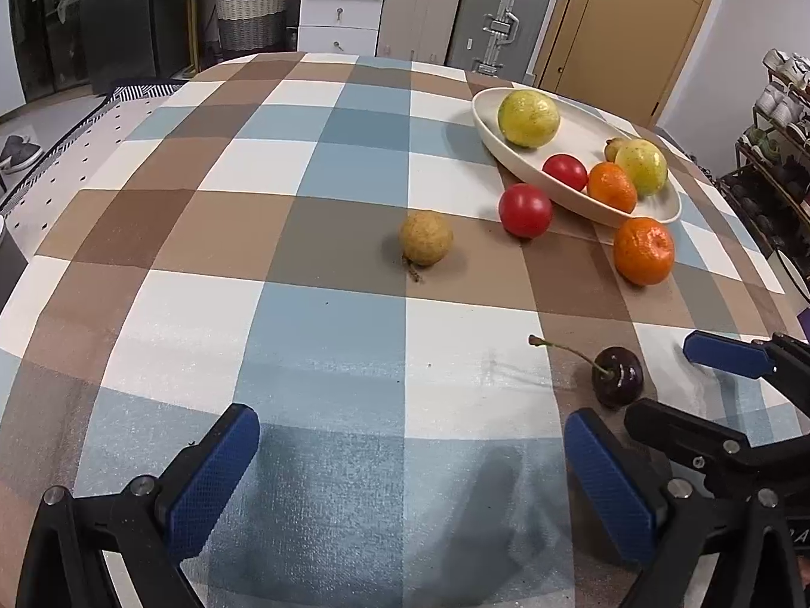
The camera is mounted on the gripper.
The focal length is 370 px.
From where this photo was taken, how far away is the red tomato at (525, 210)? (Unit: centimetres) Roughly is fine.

About 19 cm from the camera.

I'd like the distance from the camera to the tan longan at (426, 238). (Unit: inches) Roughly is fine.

About 6 in from the camera.

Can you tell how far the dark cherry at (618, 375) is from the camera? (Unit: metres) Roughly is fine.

It's roughly 0.14 m from the lens.

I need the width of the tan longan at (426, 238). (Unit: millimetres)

I'd estimate 25 mm.

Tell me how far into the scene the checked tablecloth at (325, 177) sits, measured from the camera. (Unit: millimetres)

The depth is 211 mm.

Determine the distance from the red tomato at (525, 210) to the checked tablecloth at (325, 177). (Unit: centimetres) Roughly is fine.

I'd say 12 cm.

